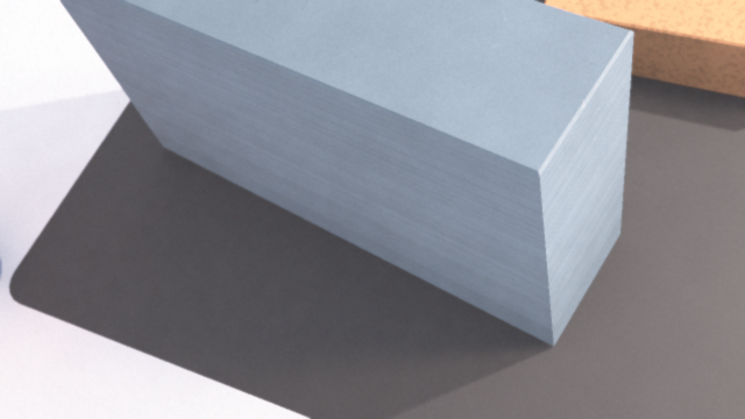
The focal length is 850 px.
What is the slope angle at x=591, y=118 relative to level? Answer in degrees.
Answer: Around 90 deg.
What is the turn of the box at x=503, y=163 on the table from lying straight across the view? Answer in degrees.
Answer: Around 34 deg.
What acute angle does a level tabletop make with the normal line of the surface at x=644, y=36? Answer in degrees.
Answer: Around 0 deg.
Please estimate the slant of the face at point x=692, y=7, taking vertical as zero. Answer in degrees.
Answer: Around 90 deg.
